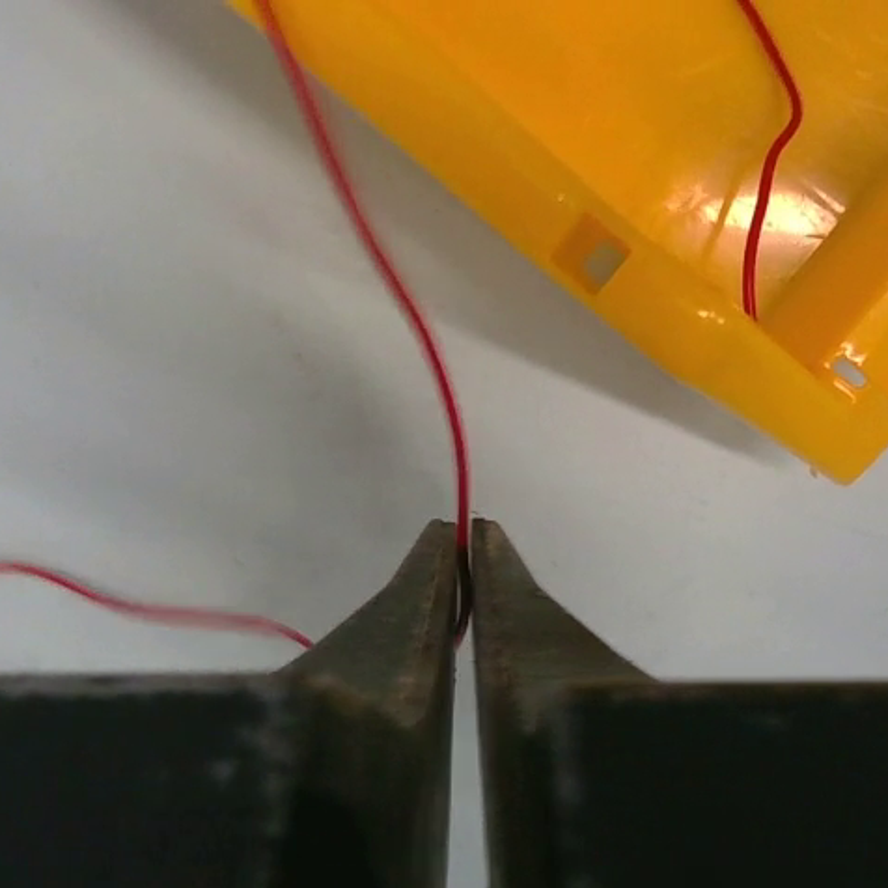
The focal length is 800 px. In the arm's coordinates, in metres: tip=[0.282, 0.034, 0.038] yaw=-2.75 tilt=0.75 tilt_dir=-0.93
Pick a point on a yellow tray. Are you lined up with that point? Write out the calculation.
Yellow tray: pixel (590, 111)
Spot straight below the gripper: (496, 506)
Error right in the image ≈ 0.019 m
Error up in the image ≈ 0.082 m
Image right, in the arm's axes = (cos(yaw), sin(yaw)) = (cos(-2.75), sin(-2.75)) = (-0.924, -0.382)
Image up, in the arm's axes = (-sin(yaw), cos(yaw)) = (0.382, -0.924)
Move = error right · image right + error up · image up = 0.019 · (-0.924, -0.382) + 0.082 · (0.382, -0.924) = (0.014, -0.083) m
Target = tip + move = (0.282, 0.034) + (0.014, -0.083) = (0.296, -0.049) m
Length of the move = √(0.014² + (-0.083)²) = 0.084 m
Lined up (within 0.02 m)? 0.084 ≥ 0.02, so no
